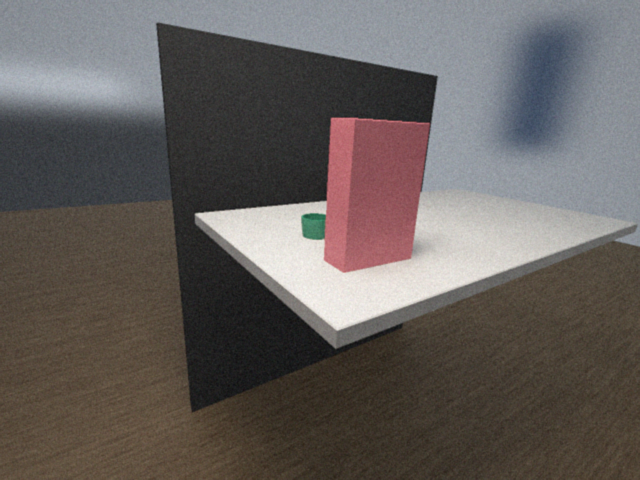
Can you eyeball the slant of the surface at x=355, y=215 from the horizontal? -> 90 degrees
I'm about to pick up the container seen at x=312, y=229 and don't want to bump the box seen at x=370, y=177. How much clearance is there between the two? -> 4.0 inches
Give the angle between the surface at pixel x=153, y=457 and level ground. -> 0 degrees
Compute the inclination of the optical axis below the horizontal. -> 18 degrees
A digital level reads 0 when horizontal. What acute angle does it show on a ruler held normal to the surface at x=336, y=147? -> 0 degrees
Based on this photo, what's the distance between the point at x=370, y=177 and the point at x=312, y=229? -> 8.8 inches
